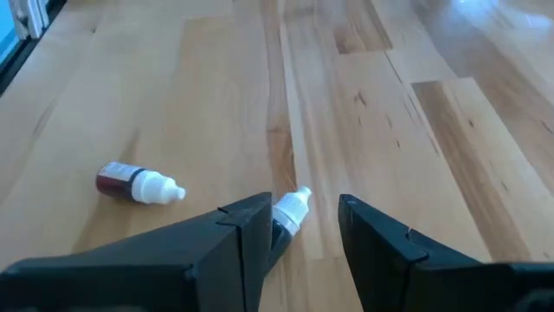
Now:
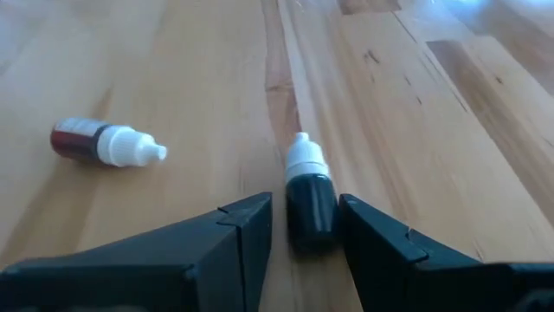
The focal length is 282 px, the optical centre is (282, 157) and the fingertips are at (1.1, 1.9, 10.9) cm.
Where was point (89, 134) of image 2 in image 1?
[126, 180]
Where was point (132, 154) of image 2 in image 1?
[158, 194]
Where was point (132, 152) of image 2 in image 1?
[158, 193]
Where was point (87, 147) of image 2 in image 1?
[124, 190]
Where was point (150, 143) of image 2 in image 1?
[172, 186]
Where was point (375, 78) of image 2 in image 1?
[361, 121]
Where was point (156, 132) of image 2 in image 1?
[176, 174]
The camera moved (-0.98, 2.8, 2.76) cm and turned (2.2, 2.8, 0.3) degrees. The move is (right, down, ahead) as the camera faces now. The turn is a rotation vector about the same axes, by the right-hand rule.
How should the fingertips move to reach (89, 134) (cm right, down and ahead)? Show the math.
Match in image 1: (126, 180)
Lens distortion: small
Corrected for the turn = (126, 180) rotated by (-2.2, -2.8, -0.3) degrees = (107, 193)
Disparity in y = 193 - 134 = 59 px
Pixels from centre = 193 - 157 = 36 px
Depth = (focal length * move down - pixels from centre * move ahead) / disparity = (282 * 2.8 - 36 * 2.76) / 59 = (789.6 - 99.36) / 59 = 690.24 / 59 = 11.7 cm
Right of the camera = (x - centre x) * depth / focal length = (89 - 282) * 11.7 / 282 = -8.0 cm
Down from the camera = (y - centre y) * depth / focal length = (134 - 157) * 11.7 / 282 = -1.0 cm
Offset = (right, down, depth) - fingertips = (-8.0, -1.0, 11.7) - (1.1, 1.9, 10.9) = (-9.1, -2.9, 0.8) cm
Is that point where the fingertips would close? no
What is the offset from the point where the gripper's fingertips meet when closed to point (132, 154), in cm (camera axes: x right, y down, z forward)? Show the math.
Match in image 1: (158, 194)
Lens distortion: small
Corrected for the turn = (158, 194) rotated by (-2.2, -2.8, -0.3) degrees = (141, 207)
Disparity in y = 207 - 154 = 53 px
Pixels from centre = 207 - 157 = 50 px
Depth = (focal length * move down - pixels from centre * move ahead) / disparity = (282 * 2.8 - 50 * 2.76) / 53 = (789.6 - 138) / 53 = 651.6 / 53 = 12.3 cm
Right of the camera = (x - centre x) * depth / focal length = (132 - 282) * 12.3 / 282 = -6.5 cm
Down from the camera = (y - centre y) * depth / focal length = (154 - 157) * 12.3 / 282 = -0.1 cm
Offset = (right, down, depth) - fingertips = (-6.5, -0.1, 12.3) - (1.1, 1.9, 10.9) = (-7.6, -2.0, 1.4) cm
Is that point where the fingertips would close? no
